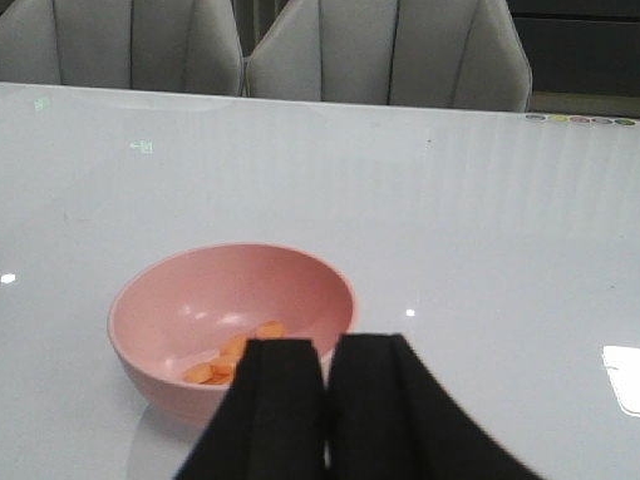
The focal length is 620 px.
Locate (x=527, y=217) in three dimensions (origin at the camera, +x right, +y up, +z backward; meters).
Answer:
(0.191, 0.021, -0.574)

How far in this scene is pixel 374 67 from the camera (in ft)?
3.67

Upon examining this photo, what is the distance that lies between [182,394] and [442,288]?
0.774 feet

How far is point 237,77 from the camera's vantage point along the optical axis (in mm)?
1055

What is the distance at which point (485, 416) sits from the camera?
358mm

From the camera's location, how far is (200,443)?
89mm

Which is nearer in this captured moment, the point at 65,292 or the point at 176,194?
the point at 65,292

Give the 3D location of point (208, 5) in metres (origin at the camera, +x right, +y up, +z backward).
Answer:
(-0.198, 0.418, -1.087)

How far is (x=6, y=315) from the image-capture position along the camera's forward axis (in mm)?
429

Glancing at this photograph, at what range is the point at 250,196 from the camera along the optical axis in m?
0.60

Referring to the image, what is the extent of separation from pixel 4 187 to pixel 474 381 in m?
0.48

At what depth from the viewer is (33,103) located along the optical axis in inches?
33.17

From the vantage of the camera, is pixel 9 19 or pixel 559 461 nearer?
pixel 559 461

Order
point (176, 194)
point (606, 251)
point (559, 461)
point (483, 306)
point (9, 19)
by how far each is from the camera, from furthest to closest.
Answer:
point (9, 19) → point (176, 194) → point (606, 251) → point (483, 306) → point (559, 461)

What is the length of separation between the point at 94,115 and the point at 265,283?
19.94 inches

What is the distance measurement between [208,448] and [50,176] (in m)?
0.61

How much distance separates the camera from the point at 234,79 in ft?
3.46

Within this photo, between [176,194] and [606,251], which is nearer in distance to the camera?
[606,251]

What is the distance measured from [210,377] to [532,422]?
18.3 cm

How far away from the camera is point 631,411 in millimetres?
364

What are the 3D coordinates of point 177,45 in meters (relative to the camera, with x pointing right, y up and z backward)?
(-0.263, 0.360, -1.129)

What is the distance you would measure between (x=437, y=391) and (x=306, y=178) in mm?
549

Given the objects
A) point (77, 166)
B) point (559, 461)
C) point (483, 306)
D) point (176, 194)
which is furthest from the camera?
point (77, 166)
